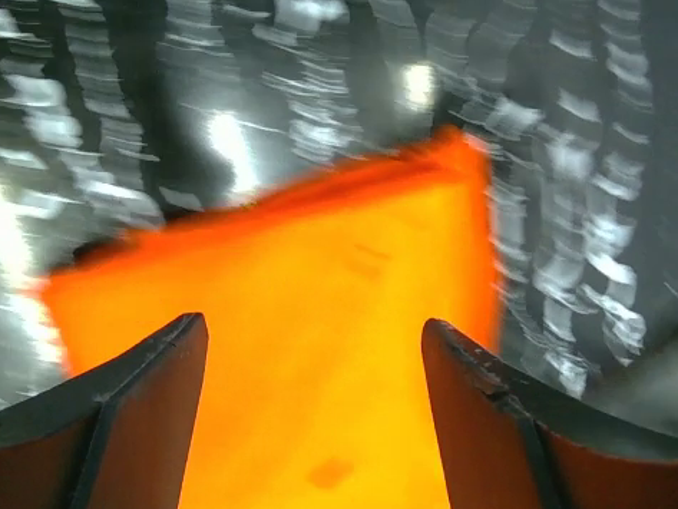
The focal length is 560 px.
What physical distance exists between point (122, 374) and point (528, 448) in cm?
6.7

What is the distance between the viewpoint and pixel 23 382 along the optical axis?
251mm

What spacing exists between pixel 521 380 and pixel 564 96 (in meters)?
0.254

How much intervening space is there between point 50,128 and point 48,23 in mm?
40

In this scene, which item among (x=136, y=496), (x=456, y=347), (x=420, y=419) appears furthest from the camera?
(x=420, y=419)

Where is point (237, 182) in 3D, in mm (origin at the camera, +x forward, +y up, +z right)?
(260, 33, -48)

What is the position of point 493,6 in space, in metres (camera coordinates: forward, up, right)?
(0.279, 0.123, 0.077)

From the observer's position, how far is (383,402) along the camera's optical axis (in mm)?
287

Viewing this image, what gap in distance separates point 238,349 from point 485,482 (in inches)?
6.68

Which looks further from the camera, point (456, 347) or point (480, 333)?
point (480, 333)

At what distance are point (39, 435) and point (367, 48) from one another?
0.768ft

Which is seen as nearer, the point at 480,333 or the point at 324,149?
the point at 324,149

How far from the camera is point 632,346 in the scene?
39.1 centimetres

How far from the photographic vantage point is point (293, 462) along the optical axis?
0.911 feet

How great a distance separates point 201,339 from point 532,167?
9.34 inches

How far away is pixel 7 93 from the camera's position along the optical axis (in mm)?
216

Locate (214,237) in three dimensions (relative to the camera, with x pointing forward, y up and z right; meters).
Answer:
(0.244, 0.008, -0.055)

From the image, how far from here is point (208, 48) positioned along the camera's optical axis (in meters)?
0.238

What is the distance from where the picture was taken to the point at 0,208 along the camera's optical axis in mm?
227

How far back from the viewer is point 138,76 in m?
0.231

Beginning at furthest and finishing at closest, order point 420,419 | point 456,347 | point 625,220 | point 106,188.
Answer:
point 625,220 > point 420,419 > point 106,188 > point 456,347

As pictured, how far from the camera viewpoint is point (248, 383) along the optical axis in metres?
0.256

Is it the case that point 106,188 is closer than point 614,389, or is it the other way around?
point 106,188
